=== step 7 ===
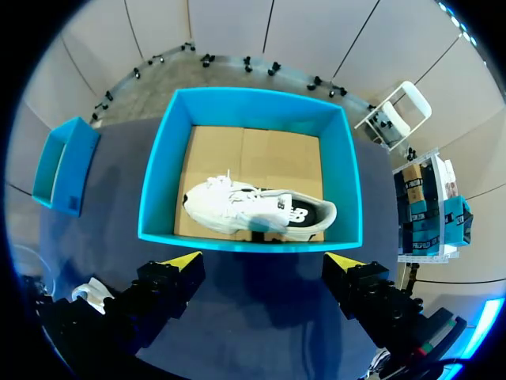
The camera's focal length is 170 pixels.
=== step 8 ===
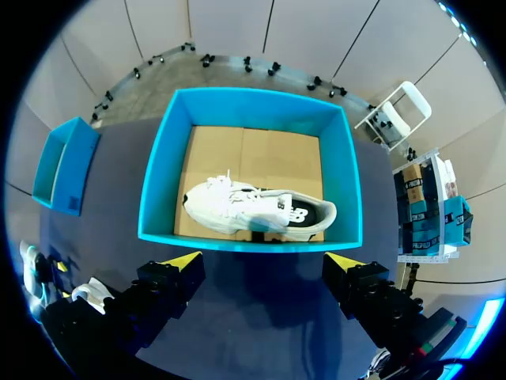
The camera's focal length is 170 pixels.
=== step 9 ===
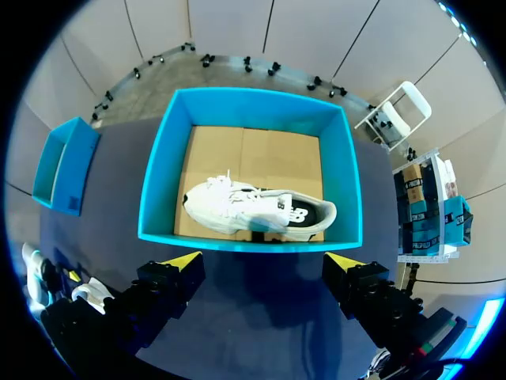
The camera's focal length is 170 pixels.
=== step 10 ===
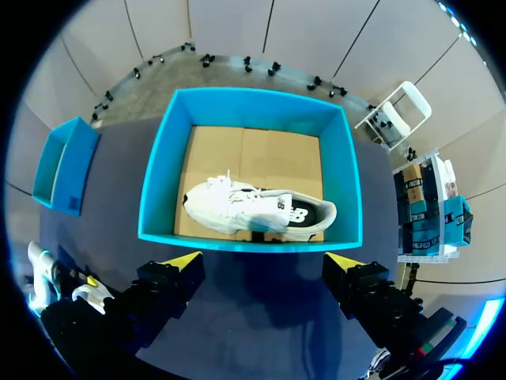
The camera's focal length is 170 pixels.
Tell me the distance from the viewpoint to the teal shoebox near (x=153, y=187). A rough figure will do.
241 millimetres.

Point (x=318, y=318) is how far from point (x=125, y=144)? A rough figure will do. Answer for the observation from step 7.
747 millimetres.

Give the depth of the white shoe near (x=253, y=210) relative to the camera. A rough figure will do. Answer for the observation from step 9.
271 millimetres.

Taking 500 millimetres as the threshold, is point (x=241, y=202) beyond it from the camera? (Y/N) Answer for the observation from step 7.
N.

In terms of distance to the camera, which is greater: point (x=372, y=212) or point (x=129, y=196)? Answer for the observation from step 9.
Point (x=372, y=212).

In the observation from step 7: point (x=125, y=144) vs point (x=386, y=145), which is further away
Point (x=386, y=145).

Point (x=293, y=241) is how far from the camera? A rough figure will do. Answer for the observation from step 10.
361 millimetres.

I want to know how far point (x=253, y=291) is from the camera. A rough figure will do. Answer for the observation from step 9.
332 millimetres.

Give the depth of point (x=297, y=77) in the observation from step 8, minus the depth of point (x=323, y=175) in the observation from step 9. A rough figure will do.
1173 millimetres.

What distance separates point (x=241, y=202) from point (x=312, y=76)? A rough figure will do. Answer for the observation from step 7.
1955 millimetres.

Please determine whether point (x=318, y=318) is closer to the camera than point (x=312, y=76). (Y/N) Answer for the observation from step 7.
Y.

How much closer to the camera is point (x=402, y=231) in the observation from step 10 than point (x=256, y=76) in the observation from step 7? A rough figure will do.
485 millimetres.

